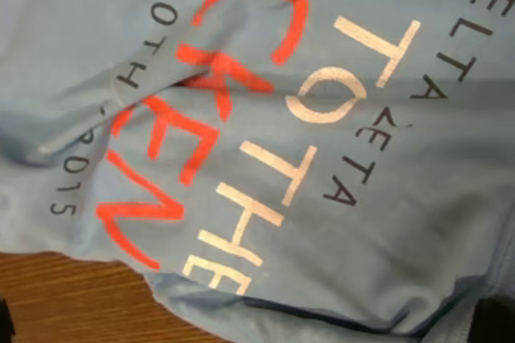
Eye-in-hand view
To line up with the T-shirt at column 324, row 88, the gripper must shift right.
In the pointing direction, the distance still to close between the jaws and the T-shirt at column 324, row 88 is 5.6 in.
